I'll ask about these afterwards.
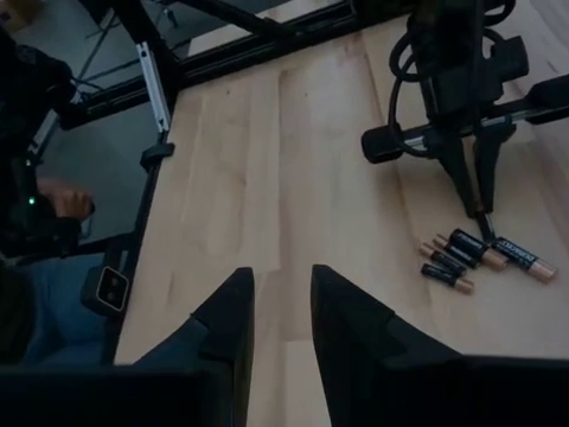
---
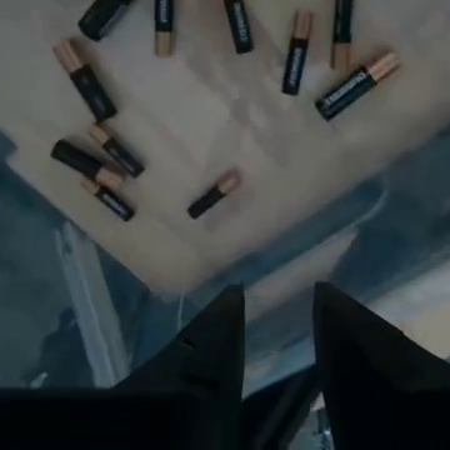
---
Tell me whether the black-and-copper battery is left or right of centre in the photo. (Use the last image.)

Left

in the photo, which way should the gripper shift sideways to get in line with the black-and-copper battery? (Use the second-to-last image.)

Right

